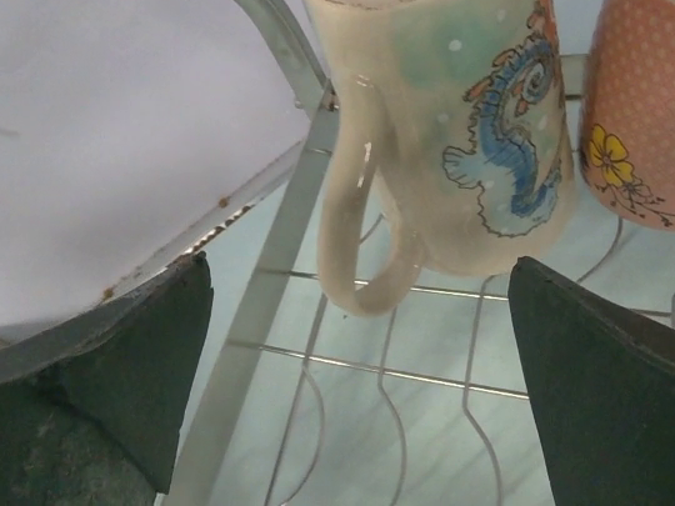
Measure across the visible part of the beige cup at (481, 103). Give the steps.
Real span ≈ 8.1 cm
Edge pixels: (340, 112), (563, 98)
Apparent span = √((563 - 340)² + (112 - 98)²) = 223 px
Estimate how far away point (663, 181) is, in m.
0.21
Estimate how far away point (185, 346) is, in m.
0.13
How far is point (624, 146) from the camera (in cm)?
20.7
